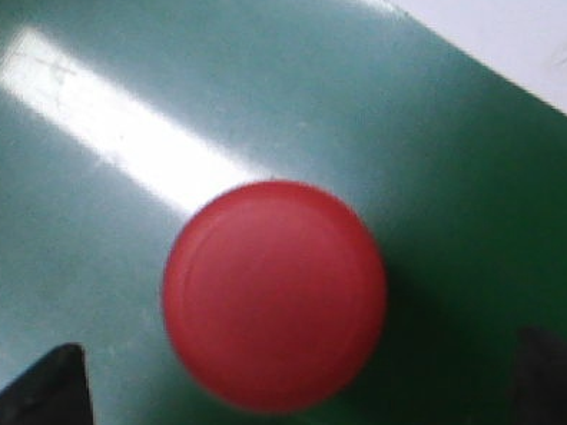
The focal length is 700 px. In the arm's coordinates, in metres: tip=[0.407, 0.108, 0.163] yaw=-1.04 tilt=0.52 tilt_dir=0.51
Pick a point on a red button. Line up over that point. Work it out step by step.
Red button: at (275, 281)
Where the gripper would land: (312, 393)
Error right in the image ≈ -0.005 m
Error up in the image ≈ 0.018 m
Image right, in the arm's axes = (cos(yaw), sin(yaw)) = (cos(-1.04), sin(-1.04)) = (0.506, -0.862)
Image up, in the arm's axes = (-sin(yaw), cos(yaw)) = (0.862, 0.506)
Move = error right × image right + error up × image up = -0.005 × (0.506, -0.862) + 0.018 × (0.862, 0.506) = (0.013, 0.013) m
New position = tip + move = (0.407, 0.108) + (0.013, 0.013) = (0.420, 0.121) m
Distance to move = √(0.013² + 0.013²) = 0.018 m
Lined up to begin with (within 0.02 m)? 0.018 < 0.02, so yes
